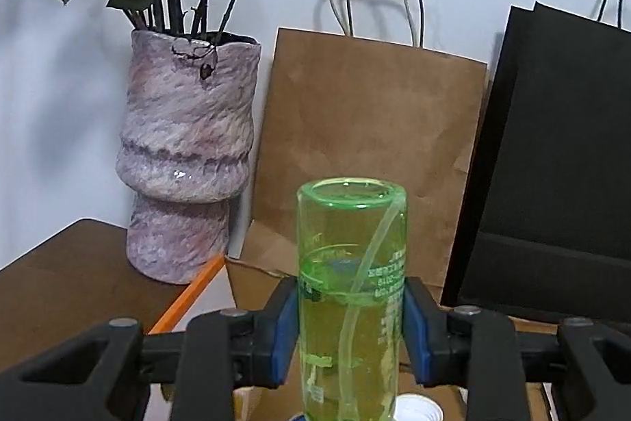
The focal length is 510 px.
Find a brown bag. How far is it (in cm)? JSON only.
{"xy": [349, 106], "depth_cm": 47.4}
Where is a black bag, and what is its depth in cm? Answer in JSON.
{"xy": [612, 146], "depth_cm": 40.3}
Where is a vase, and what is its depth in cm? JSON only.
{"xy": [185, 140], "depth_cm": 42.5}
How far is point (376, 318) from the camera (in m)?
0.14
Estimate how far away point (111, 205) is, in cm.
59.3
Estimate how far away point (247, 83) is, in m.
0.45
